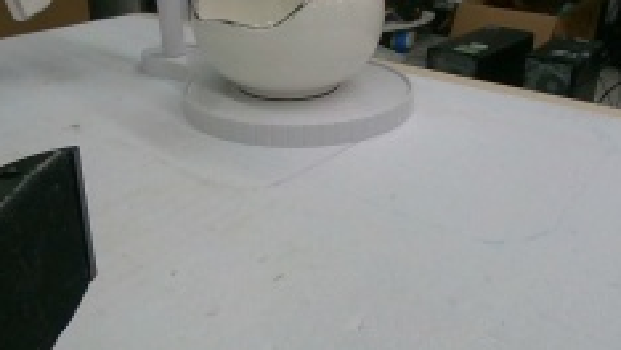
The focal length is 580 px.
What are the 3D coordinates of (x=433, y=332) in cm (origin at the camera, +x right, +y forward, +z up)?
(4.5, 21.2, -5.7)

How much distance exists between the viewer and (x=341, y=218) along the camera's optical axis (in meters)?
0.28

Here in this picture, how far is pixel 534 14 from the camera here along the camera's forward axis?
91.76 inches

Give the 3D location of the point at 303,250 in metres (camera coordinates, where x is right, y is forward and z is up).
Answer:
(-0.003, 0.259, -0.033)

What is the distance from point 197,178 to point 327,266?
0.11 metres

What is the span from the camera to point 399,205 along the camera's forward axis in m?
0.29

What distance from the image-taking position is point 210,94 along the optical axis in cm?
40.8

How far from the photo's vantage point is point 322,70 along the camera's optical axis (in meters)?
0.37

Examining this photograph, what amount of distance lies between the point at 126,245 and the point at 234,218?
0.05 meters

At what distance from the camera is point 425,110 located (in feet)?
1.36

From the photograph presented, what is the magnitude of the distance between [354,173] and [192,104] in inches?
5.11

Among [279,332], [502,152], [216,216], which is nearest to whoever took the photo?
[279,332]

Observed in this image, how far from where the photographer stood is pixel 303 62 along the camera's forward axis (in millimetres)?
363

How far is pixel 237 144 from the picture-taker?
36.2cm

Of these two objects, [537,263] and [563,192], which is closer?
[537,263]

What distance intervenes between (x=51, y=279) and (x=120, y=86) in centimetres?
41.8

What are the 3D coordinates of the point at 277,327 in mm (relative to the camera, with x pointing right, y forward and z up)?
(-12, 215, -56)

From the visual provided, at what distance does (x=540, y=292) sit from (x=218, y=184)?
0.552 feet

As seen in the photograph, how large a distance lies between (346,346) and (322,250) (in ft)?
0.19

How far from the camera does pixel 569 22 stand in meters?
2.29

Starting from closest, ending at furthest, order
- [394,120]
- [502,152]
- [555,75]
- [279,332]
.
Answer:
[279,332], [502,152], [394,120], [555,75]

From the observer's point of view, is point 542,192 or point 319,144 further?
point 319,144

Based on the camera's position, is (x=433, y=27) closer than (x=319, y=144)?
No
